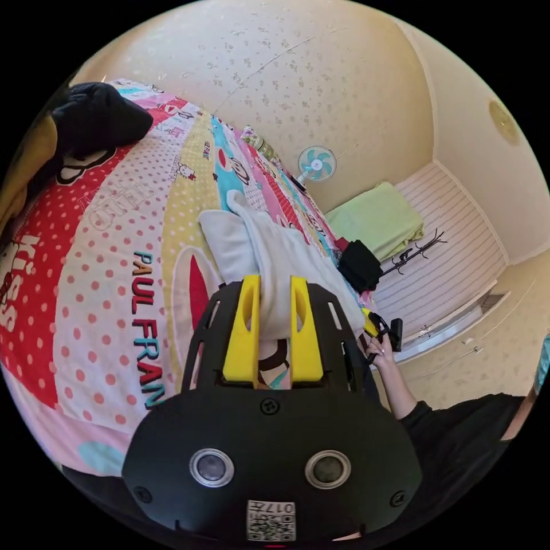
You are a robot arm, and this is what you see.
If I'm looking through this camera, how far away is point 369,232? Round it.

2.1 meters or so.

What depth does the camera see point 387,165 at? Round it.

It's about 1.7 meters away.

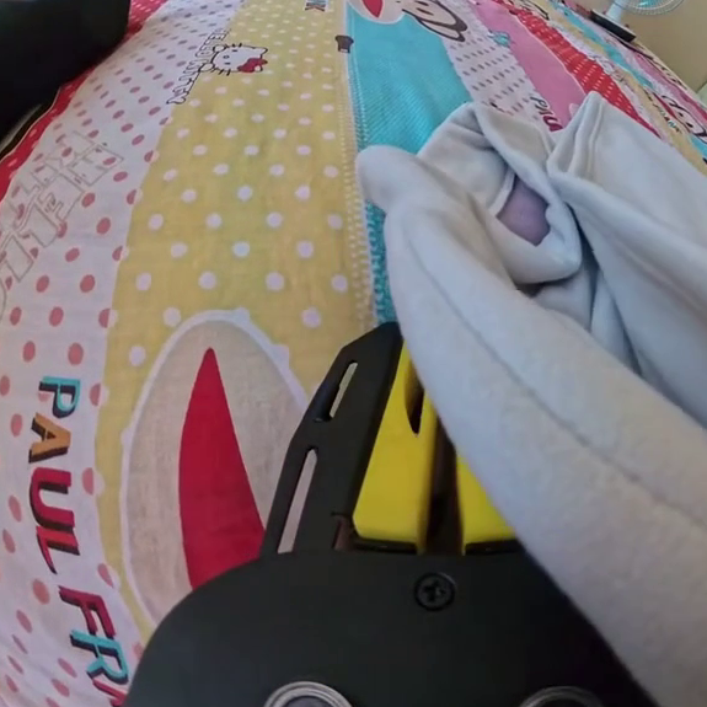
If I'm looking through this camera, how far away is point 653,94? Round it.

0.4 meters or so.

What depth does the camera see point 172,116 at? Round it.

It's about 0.2 meters away.

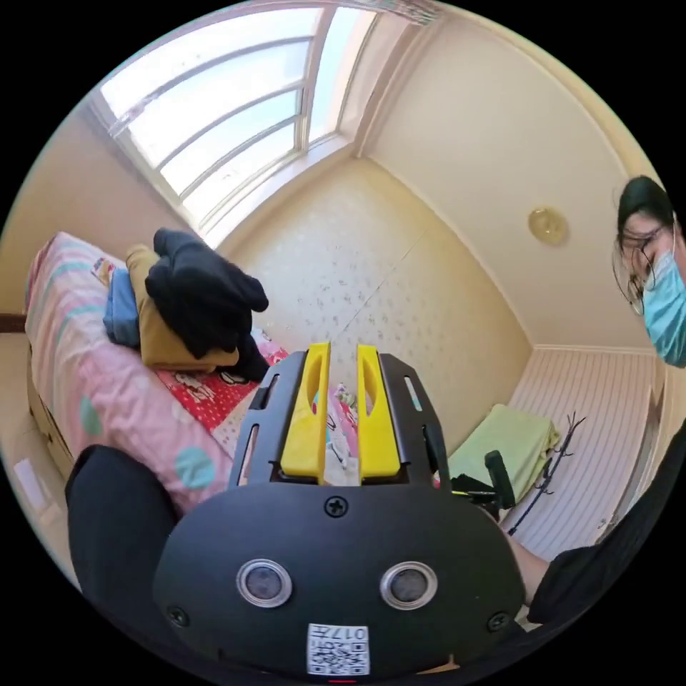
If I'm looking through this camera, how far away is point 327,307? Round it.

2.0 meters or so.

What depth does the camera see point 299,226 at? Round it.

It's about 1.9 meters away.

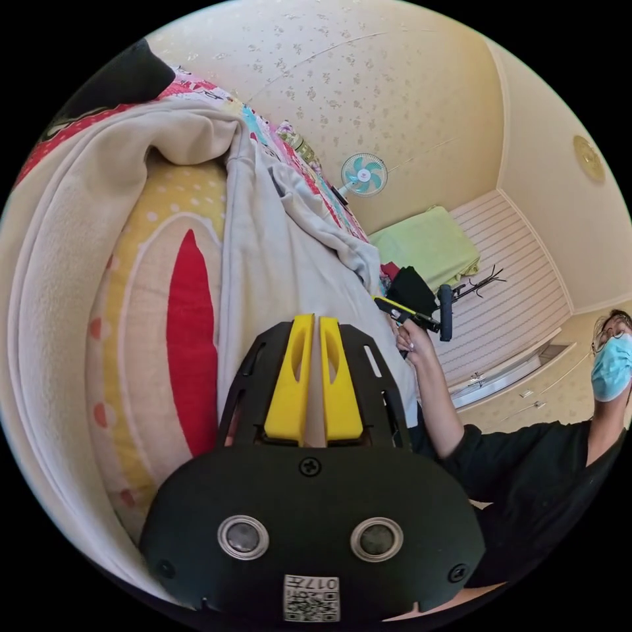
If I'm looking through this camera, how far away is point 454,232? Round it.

2.0 meters or so.

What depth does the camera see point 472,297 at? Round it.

It's about 2.1 meters away.

